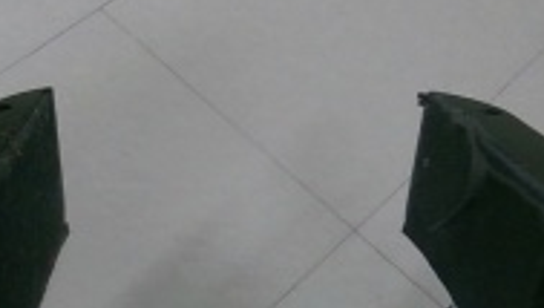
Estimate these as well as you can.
distant one of the spot at (519,84), the spot at (12,185) = spot at (519,84)
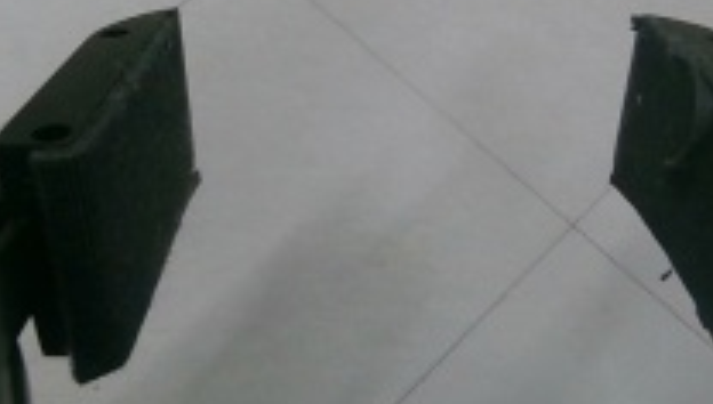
distant one of the spot at (529,272), the spot at (70,1) = spot at (70,1)
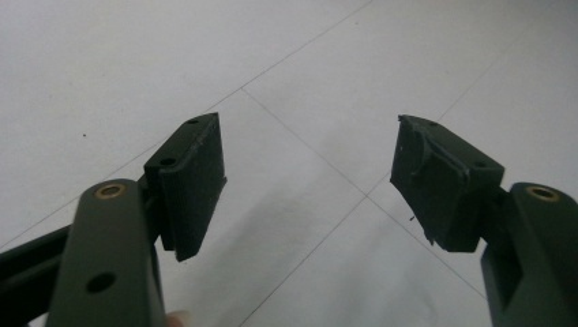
distant one of the spot at (291,301), the spot at (520,29) = spot at (520,29)
